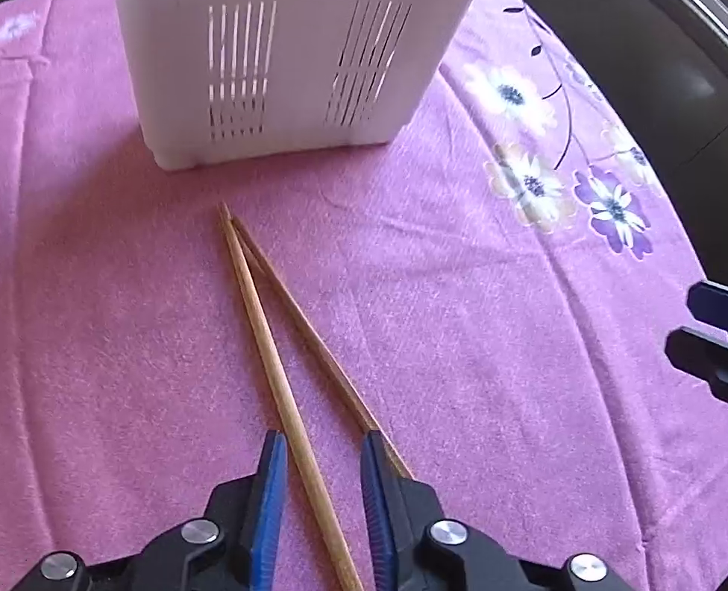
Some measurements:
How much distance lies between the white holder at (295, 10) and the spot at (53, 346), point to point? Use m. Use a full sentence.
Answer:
Measured point to point, the white holder at (295, 10) and the spot at (53, 346) are 0.164 metres apart.
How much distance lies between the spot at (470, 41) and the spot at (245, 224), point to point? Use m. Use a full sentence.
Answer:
Measured point to point, the spot at (470, 41) and the spot at (245, 224) are 0.245 metres apart.
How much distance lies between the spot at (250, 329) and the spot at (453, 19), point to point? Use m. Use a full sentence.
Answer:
Measured point to point, the spot at (250, 329) and the spot at (453, 19) are 0.157 metres apart.
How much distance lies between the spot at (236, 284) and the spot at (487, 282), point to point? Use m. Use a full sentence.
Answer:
Measured point to point, the spot at (236, 284) and the spot at (487, 282) are 0.121 metres apart.
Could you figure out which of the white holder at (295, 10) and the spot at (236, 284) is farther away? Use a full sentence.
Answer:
As for the white holder at (295, 10) and the spot at (236, 284), the farther away is the spot at (236, 284).
